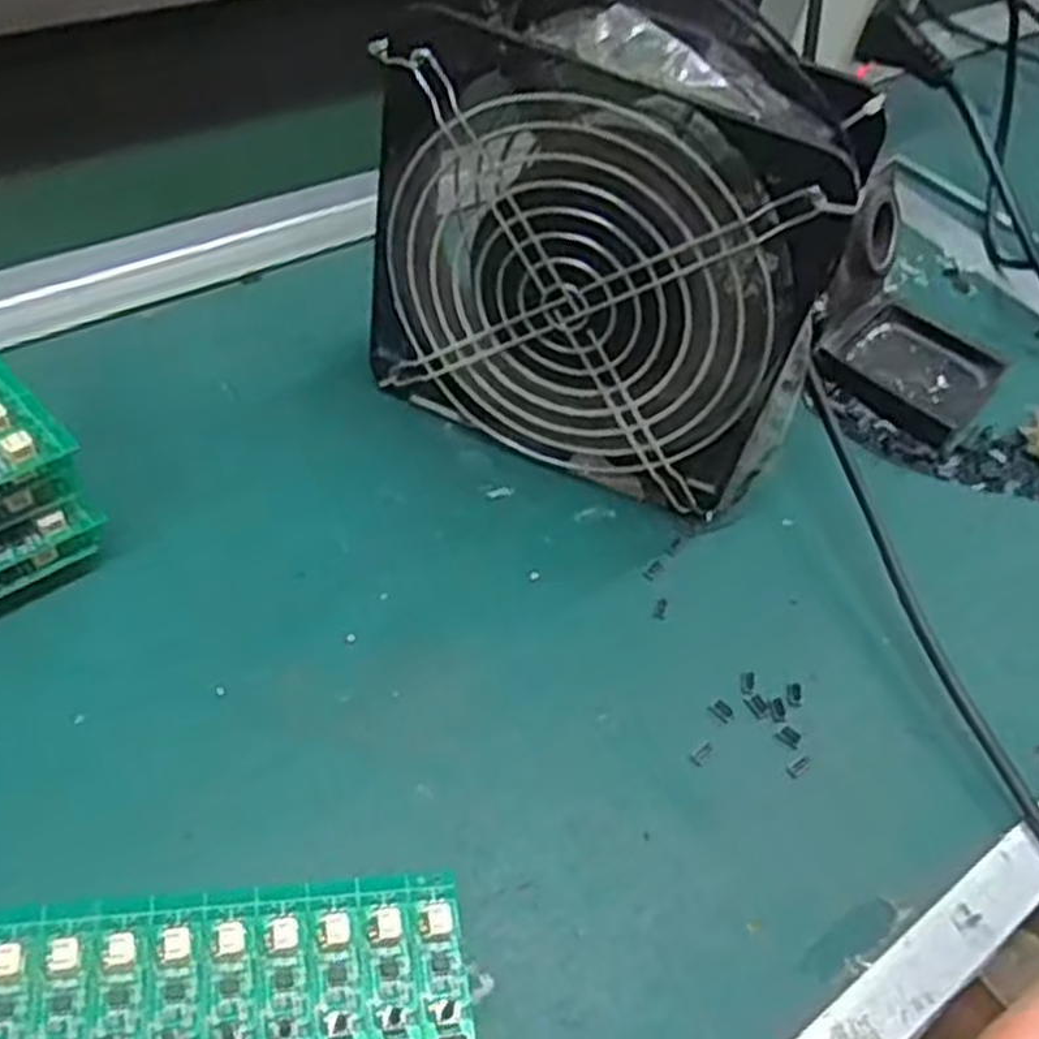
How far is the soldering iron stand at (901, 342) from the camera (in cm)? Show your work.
Edge pixels: (850, 223), (970, 427)
True span: about 10.4 cm
Apparent span = sqrt((970 - 850)^2 + (427 - 223)^2) = 237 px
Focal length: about 1020 px
Depth = focal length * true span / apparent span = 1020 * 10.4 / 237 = 44.8 cm
